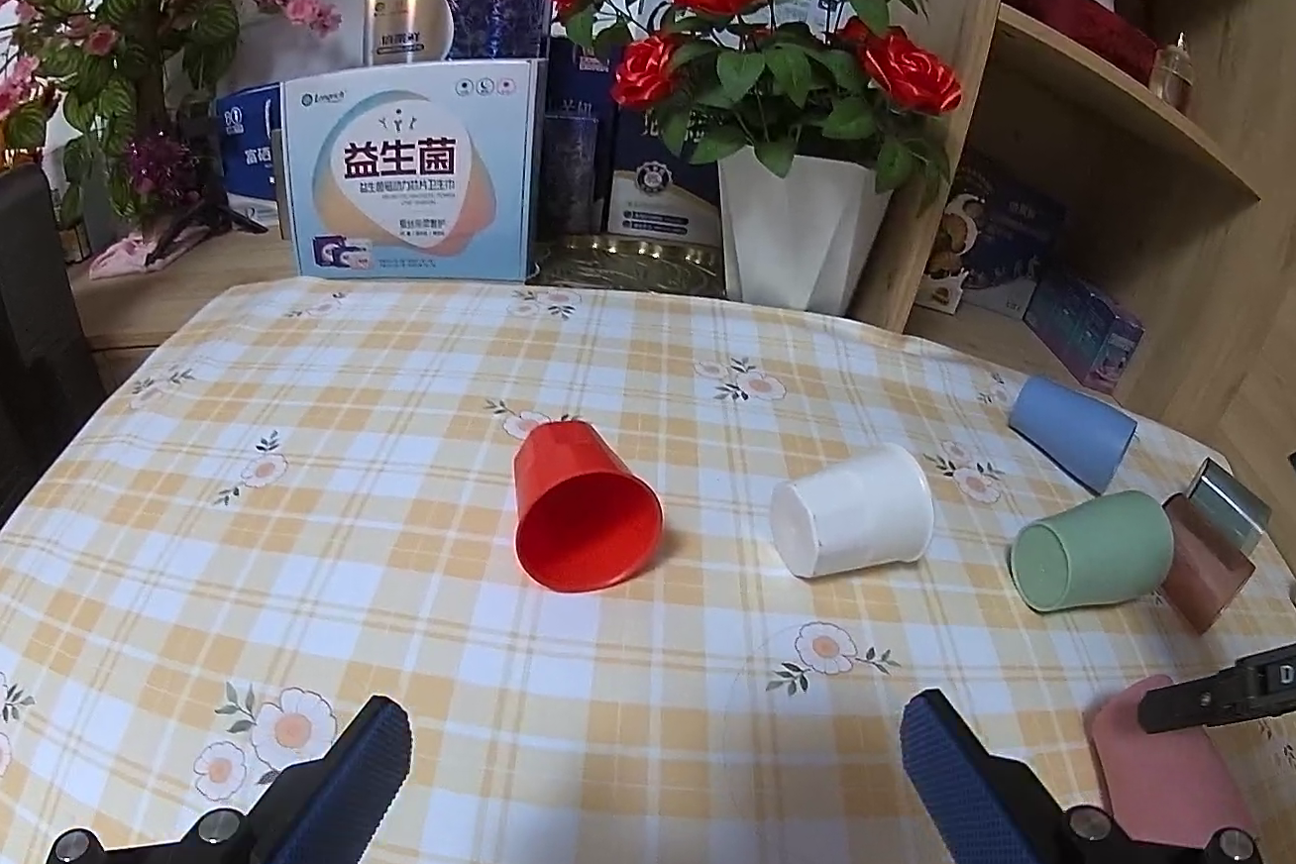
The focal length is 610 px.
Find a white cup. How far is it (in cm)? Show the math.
Location: (867, 510)
Endpoints: (843, 461), (861, 567)
Apparent span = √((861 − 843)² + (567 − 461)²) = 108 px
True span ≈ 5.2 cm
Distance = focal length × true span / apparent span = 610 × 5.2 / 108 = 29.4 cm
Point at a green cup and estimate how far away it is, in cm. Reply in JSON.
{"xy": [1104, 550], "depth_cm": 28.0}
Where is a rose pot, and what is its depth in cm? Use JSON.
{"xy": [802, 233], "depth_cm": 47.2}
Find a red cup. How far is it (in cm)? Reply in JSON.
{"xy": [587, 519], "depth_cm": 30.0}
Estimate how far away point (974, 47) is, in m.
0.324
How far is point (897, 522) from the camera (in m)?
0.280
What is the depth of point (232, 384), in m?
0.369
